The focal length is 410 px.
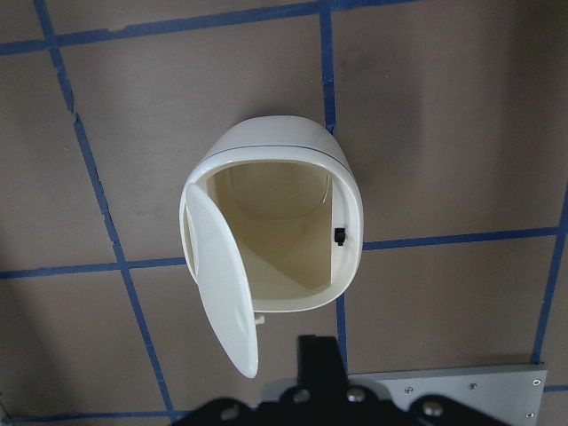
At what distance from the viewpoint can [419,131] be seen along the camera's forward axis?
0.390m

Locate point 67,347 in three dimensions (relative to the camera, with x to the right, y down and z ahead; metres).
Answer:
(-0.285, 0.176, 0.525)

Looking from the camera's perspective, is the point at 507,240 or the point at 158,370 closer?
the point at 507,240

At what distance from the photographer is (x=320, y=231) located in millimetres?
397

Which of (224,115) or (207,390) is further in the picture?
(207,390)

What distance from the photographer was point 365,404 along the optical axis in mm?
109

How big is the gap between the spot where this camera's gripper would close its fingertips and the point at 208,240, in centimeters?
13.4

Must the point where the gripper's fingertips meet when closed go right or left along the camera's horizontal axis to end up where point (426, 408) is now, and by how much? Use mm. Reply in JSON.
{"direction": "right", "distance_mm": 24}

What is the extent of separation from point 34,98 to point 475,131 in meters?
0.419

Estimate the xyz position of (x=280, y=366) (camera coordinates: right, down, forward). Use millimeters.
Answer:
(-11, 202, 528)

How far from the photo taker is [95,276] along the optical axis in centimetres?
47.4

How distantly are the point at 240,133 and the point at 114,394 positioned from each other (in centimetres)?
44.3

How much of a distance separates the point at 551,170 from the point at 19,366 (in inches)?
26.84

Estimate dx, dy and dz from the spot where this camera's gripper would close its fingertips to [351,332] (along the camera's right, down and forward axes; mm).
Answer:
(66, 89, 341)

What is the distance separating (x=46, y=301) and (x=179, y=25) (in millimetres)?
364

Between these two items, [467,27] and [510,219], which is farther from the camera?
[510,219]

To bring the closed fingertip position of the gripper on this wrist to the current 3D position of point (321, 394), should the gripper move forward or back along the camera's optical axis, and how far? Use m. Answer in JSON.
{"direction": "back", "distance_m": 0.044}

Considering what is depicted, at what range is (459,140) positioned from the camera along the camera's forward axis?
393 mm

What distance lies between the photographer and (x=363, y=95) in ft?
1.237

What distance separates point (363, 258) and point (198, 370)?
0.267 metres

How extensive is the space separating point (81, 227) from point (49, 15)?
211 mm

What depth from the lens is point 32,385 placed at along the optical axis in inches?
21.96

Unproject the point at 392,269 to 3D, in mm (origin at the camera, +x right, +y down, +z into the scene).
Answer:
(116, 66, 459)

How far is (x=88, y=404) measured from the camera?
1.873ft

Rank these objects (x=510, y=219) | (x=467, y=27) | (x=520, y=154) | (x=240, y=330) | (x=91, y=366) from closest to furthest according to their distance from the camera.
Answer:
(x=240, y=330)
(x=467, y=27)
(x=520, y=154)
(x=510, y=219)
(x=91, y=366)

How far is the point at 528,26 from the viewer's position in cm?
34.7

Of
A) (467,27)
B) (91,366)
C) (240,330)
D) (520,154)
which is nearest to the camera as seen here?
(240,330)
